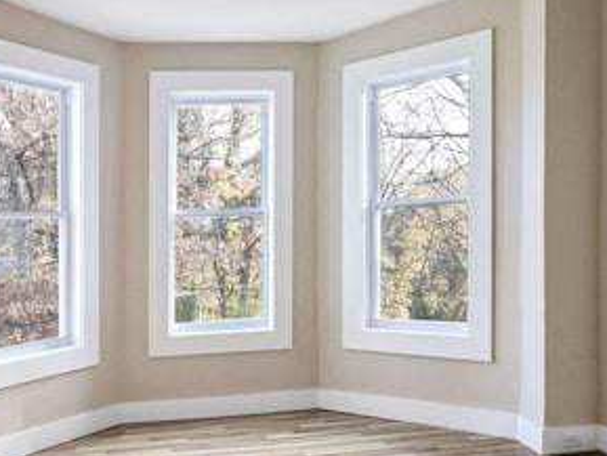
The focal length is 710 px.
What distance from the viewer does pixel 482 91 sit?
4.16 m

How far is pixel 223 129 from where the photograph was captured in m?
4.74

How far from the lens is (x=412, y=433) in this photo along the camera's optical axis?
4.26 meters

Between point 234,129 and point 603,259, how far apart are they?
2.33 m

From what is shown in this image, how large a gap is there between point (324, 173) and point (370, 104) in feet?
1.77

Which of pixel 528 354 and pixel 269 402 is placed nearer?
pixel 528 354

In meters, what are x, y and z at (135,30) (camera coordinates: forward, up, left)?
(4.29, 1.22, 1.04)

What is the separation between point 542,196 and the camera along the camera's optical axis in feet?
12.5

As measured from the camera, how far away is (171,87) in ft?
14.9

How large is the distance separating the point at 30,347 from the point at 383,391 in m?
2.20

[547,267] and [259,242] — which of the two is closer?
[547,267]

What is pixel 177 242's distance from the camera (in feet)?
15.3

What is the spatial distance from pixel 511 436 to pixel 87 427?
2443 mm

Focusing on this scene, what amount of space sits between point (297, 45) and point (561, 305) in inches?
91.4

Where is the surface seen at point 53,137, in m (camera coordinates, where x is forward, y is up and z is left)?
(4.10, 0.54, 1.50)

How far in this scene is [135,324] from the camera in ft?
14.7

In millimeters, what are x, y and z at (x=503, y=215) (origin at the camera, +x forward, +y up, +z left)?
(4106, 70, -1077)

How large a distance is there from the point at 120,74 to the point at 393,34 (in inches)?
68.4

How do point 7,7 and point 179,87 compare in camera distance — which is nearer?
point 7,7

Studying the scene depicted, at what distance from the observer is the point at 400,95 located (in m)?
4.61

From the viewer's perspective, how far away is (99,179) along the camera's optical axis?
4.28 metres
